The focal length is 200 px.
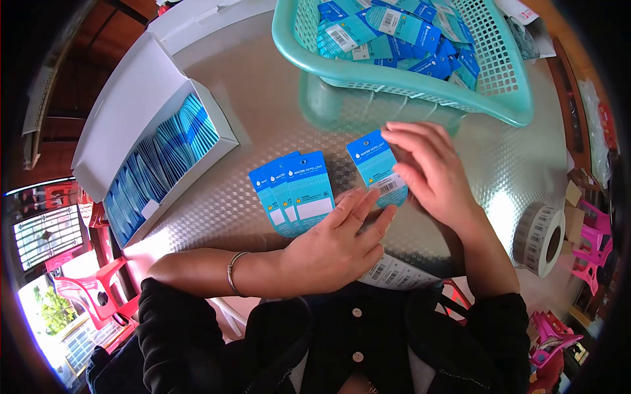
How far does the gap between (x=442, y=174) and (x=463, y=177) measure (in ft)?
0.11

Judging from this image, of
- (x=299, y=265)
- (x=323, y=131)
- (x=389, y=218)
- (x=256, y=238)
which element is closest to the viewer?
(x=299, y=265)

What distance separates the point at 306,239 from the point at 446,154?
16.9 centimetres

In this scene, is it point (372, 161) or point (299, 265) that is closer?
point (299, 265)

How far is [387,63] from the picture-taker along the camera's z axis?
0.18 m

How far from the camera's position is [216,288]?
0.652 ft

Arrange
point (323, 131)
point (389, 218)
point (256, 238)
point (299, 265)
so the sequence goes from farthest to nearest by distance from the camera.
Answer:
point (323, 131) > point (256, 238) > point (389, 218) > point (299, 265)

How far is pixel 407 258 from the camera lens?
9.66 inches

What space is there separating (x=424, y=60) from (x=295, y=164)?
206 millimetres

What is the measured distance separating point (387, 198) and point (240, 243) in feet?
0.64

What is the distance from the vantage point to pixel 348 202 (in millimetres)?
212

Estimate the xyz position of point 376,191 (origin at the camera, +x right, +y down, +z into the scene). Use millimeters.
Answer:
(69, -15, 229)

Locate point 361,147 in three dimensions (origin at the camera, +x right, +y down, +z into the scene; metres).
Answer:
(0.052, -0.067, 0.227)

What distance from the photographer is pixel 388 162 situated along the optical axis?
229 mm

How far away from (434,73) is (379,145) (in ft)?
0.40

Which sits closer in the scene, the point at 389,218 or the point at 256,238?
the point at 389,218

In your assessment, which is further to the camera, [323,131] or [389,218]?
[323,131]

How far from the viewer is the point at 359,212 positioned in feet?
0.71

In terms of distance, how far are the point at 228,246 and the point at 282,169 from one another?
12.8cm

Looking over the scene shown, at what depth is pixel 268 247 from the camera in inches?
9.93

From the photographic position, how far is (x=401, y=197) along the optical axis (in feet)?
0.77

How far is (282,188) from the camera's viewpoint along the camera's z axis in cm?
23.1

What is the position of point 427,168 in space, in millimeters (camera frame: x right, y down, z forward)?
(110, -36, 176)
